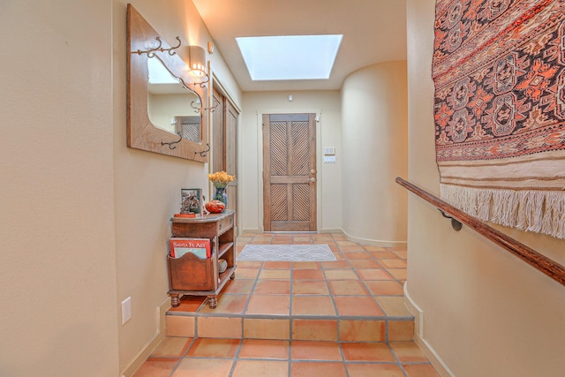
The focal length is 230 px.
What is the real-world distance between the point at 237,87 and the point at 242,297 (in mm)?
3171

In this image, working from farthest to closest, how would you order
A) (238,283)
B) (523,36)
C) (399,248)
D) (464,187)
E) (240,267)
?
(399,248)
(240,267)
(238,283)
(464,187)
(523,36)

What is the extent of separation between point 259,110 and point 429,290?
11.8 ft

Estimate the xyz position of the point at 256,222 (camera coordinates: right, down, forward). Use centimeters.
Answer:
(-47, 62, 412)

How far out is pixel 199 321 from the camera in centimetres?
153

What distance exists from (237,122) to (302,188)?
5.25 feet

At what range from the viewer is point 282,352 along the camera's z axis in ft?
4.58

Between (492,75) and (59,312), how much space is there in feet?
5.91

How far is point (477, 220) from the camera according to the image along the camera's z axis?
92cm

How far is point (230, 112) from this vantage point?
11.5 feet

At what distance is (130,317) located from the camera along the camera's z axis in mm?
1230

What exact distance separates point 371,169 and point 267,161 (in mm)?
1772

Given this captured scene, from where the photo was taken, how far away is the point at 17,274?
26.8 inches

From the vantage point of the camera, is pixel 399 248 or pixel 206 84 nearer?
pixel 206 84

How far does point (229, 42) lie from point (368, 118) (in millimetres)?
2020

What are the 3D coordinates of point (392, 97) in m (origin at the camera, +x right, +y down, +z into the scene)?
(1.48, -1.22, 3.09)

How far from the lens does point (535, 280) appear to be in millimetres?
764

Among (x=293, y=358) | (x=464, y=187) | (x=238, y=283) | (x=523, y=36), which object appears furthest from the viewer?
(x=238, y=283)

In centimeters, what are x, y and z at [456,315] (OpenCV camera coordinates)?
(85, 62, 112)

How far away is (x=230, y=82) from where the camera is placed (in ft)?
10.9

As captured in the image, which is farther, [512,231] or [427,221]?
[427,221]

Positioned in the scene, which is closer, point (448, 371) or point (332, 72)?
point (448, 371)

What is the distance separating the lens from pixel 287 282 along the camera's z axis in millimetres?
2010
